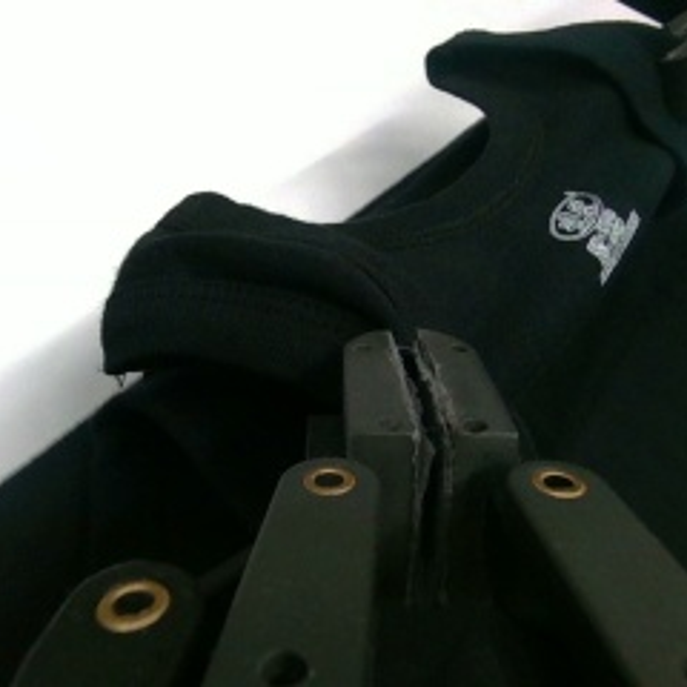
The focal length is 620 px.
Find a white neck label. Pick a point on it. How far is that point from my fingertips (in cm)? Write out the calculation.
Where the fingertips would meet: at (402, 385), depth ≈ 11.4 cm
White neck label: at (596, 239), depth ≈ 16.9 cm
Ahead = object depth − fingertip depth = 16.9 − 11.4 = 5.5 cm
Right of the fingertips ≈ 5.8 cm
Down from the fingertips ≈ -3.6 cm
Straight-line distance = √(ahead² + right² + down²) = √(5.5² + 5.8² + (-3.6)²) = 8.8 cm
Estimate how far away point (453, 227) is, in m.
0.154
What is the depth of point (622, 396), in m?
0.220
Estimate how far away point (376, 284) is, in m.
0.110
